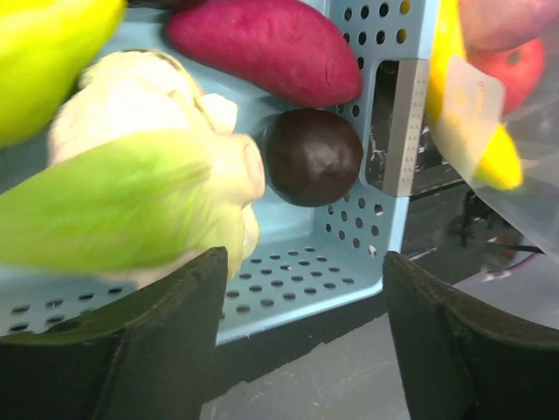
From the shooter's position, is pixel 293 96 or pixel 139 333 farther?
pixel 293 96

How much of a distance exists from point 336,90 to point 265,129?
58 millimetres

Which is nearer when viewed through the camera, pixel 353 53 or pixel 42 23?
pixel 42 23

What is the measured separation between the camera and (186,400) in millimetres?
104

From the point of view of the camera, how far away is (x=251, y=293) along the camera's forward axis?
0.227 metres

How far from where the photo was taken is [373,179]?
0.243m

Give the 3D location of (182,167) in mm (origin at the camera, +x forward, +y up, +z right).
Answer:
(137, 15, -34)

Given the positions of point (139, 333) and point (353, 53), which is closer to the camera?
point (139, 333)

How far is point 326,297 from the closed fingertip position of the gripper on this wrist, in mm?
88

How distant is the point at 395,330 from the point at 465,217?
33.2 centimetres

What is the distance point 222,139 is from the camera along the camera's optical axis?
16.2cm

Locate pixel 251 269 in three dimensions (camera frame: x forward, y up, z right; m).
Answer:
(0.251, -0.039, -0.017)

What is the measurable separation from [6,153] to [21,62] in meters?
0.083

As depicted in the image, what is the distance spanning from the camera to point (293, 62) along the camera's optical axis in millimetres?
206

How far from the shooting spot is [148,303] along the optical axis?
0.304ft

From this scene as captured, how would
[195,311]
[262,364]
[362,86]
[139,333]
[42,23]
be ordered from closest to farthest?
[139,333] → [195,311] → [42,23] → [362,86] → [262,364]

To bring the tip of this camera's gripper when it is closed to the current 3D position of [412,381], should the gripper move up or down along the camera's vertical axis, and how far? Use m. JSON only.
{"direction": "down", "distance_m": 0.030}

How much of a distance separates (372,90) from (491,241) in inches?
12.25

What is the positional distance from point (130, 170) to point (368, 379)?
0.377 meters

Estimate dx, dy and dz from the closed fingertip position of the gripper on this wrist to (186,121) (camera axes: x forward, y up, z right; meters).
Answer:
(0.007, 0.055, -0.046)

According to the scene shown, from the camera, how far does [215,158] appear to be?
15.1cm

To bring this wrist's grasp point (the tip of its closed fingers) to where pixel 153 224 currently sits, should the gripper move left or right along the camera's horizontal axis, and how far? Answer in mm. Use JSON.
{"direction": "left", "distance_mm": 54}

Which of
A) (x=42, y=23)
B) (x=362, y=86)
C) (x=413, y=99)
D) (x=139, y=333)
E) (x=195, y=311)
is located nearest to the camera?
(x=139, y=333)

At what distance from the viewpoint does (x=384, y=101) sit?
23.3cm

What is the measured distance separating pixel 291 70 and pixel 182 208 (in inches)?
4.29

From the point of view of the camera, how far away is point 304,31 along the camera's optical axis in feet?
0.667

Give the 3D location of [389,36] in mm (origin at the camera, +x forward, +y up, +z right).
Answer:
(215, 101, 64)
